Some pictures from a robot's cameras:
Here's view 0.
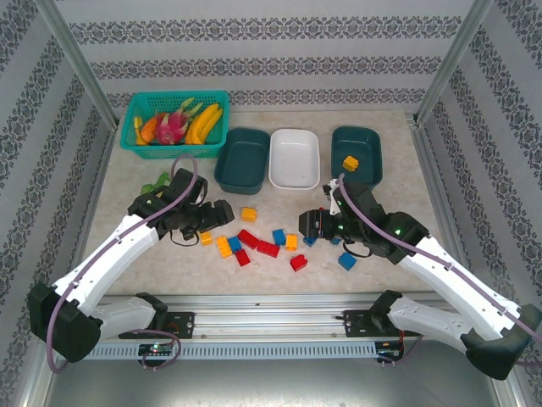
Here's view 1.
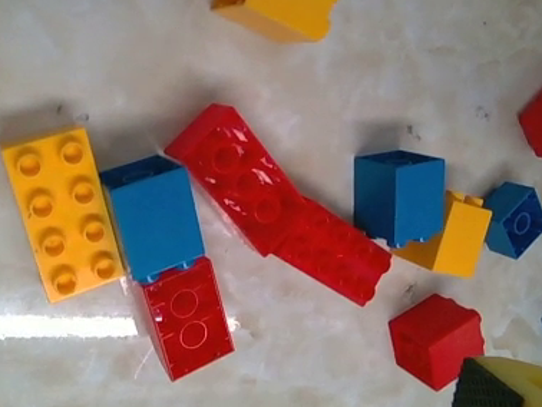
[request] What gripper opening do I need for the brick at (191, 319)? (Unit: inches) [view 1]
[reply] 1.3
